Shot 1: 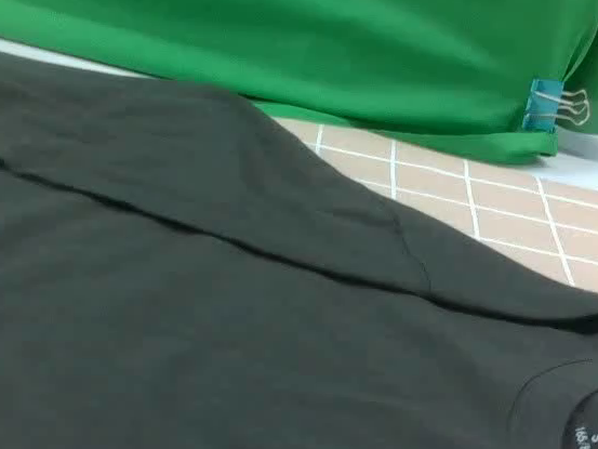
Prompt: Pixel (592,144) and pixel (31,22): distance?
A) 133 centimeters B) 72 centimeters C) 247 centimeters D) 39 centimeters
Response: D

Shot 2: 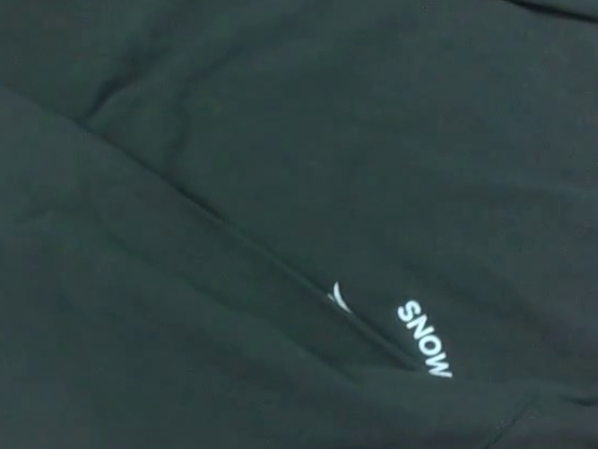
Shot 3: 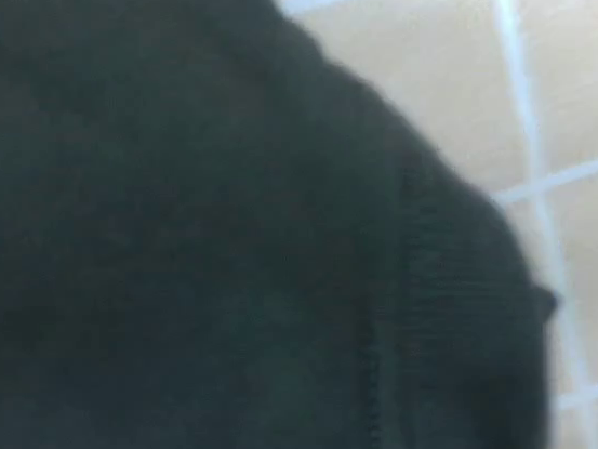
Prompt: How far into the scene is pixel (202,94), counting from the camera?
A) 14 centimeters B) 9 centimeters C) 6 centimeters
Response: A

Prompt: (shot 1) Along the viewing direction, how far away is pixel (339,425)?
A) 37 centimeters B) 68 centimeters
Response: A

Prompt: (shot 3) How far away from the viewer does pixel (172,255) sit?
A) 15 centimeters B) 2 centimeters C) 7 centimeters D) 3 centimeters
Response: A

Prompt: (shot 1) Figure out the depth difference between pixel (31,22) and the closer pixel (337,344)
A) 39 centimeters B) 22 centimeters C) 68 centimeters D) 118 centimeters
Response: B

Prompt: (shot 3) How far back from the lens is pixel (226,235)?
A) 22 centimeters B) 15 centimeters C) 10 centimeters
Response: B

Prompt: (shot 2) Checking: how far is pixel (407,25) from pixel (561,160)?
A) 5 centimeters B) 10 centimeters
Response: B

